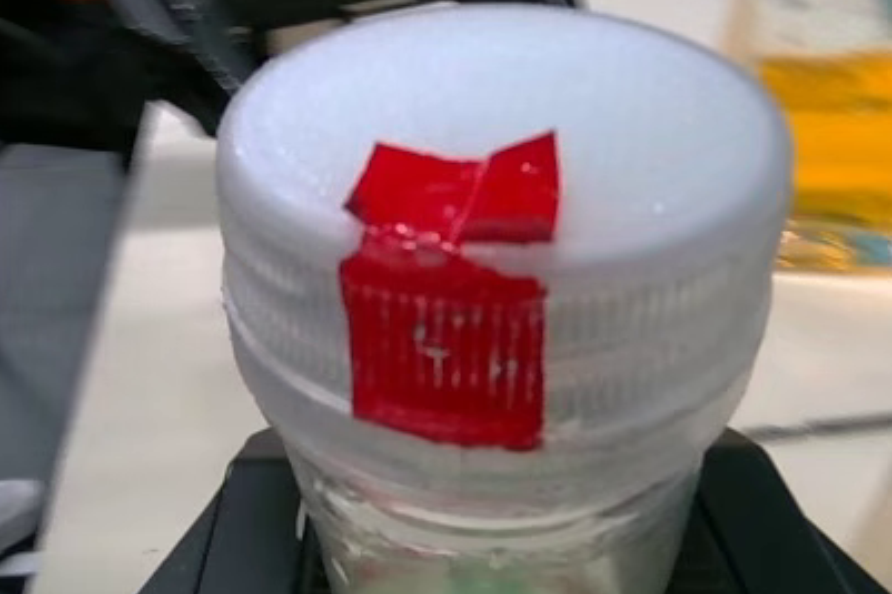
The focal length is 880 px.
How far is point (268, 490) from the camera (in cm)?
7.1
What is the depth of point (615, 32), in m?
0.068
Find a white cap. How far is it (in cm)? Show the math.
Pixel: (672, 145)
Opposite edges: (224, 219), (769, 289)
Size in the image = √((769 − 224)² + (289 − 219)²) = 549 px
Physical size ≈ 3.6 cm
Distance = focal length × physical size / size in the image = 880 × 3.6 / 549 = 5.8 cm
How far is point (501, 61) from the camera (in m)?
0.066
